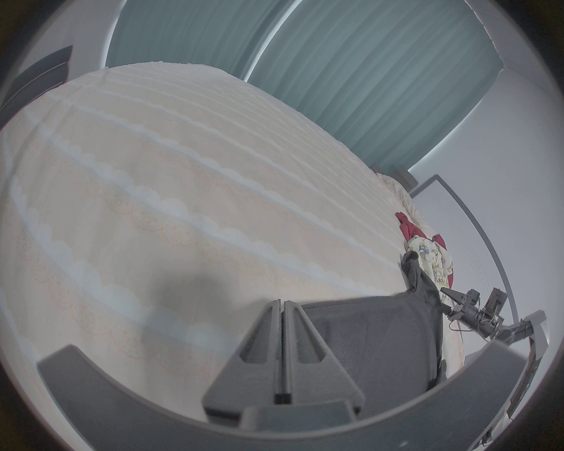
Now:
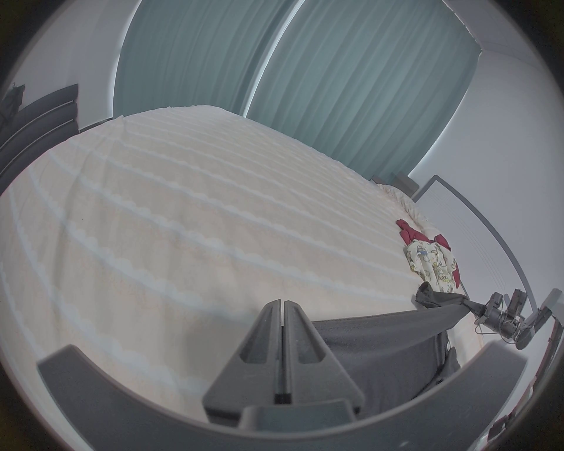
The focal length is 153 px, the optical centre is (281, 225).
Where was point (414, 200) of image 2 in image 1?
[411, 196]
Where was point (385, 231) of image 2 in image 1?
[388, 222]
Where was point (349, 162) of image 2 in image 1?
[351, 147]
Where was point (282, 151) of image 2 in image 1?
[283, 117]
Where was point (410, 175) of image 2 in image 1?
[410, 170]
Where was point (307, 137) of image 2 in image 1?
[310, 113]
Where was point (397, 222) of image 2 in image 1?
[397, 215]
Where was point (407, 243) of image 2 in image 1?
[407, 239]
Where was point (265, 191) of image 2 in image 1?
[259, 150]
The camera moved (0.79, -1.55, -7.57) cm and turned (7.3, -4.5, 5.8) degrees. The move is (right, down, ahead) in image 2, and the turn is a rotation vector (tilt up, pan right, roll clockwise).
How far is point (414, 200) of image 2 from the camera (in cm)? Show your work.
Same point in image 1: (411, 196)
Lens distortion: too large to triangulate
Depth by eye ~ 121.9 cm
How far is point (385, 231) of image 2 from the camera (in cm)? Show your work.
Same point in image 1: (388, 222)
Lens distortion: too large to triangulate
Depth by eye ~ 49.6 cm
